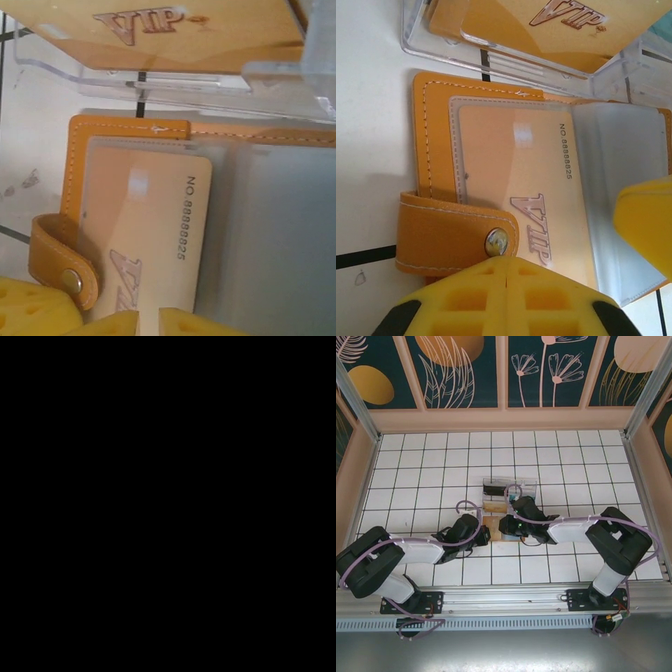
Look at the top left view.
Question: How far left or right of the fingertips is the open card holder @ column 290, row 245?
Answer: right 0.036 m

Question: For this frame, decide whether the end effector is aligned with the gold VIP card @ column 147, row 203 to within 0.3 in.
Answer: no

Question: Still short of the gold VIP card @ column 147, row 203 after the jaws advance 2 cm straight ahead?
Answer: yes

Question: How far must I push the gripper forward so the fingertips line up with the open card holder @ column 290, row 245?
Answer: 0.009 m

